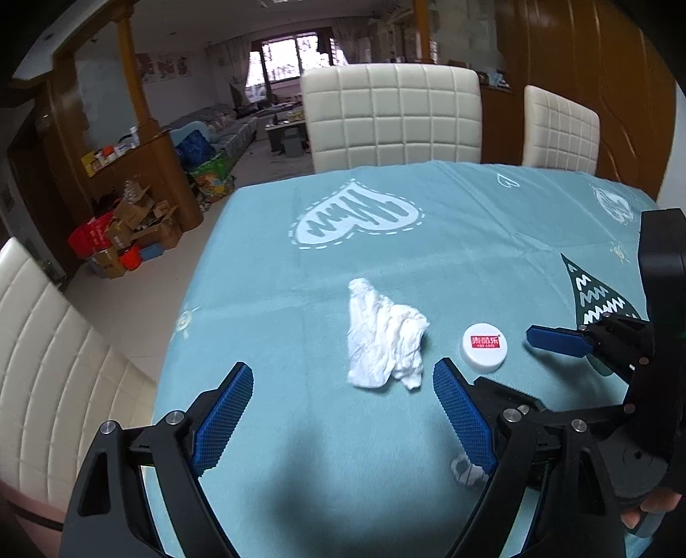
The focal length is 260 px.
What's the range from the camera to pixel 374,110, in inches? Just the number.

17.5

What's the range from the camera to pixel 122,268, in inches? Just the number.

64.4

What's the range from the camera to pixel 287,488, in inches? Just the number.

5.2

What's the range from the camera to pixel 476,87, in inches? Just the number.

15.6

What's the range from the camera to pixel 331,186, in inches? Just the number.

15.2

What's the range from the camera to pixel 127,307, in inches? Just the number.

54.5

